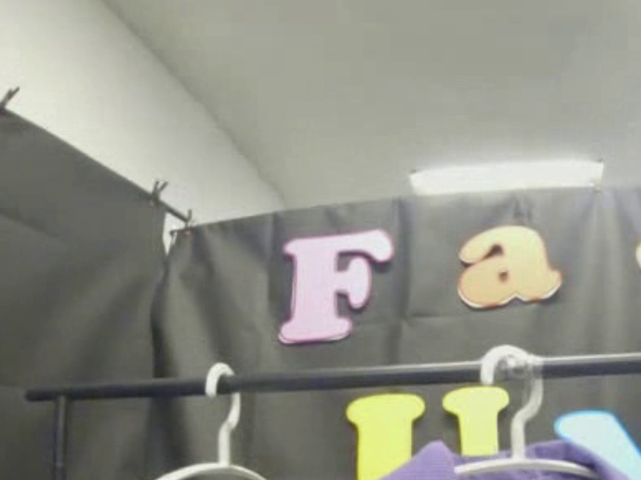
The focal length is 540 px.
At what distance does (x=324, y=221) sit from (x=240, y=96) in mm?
1541

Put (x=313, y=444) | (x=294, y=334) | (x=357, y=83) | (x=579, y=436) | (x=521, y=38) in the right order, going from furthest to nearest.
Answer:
(x=357, y=83), (x=521, y=38), (x=294, y=334), (x=313, y=444), (x=579, y=436)

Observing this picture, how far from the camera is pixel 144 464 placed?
1044mm

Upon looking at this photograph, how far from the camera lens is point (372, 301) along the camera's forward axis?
1217 millimetres

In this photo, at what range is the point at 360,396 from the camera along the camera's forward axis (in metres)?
1.050

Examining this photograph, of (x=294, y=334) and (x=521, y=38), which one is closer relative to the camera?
(x=294, y=334)

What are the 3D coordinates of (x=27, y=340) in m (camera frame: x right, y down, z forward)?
(-0.602, 0.189, 0.947)

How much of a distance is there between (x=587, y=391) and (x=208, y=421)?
80.7 centimetres

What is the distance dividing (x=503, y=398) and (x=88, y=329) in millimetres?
923

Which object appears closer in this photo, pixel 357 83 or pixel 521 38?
pixel 521 38

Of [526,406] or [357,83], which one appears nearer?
[526,406]

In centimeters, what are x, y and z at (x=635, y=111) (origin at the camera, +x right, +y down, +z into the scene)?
(148.9, -84.5, 224.3)

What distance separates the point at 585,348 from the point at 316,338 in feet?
1.967

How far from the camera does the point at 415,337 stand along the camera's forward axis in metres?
1.124

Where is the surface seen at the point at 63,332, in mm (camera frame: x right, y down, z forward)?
(-563, 193, 1045)

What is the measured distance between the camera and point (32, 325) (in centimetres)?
97.6

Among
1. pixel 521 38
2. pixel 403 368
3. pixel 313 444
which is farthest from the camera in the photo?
pixel 521 38

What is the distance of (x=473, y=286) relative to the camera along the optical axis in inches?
46.20

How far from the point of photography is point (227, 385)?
427 millimetres

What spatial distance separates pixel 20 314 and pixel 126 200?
0.565 meters

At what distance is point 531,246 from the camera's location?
1207 mm

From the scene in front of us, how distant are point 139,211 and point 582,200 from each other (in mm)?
1210

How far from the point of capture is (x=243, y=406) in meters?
1.103
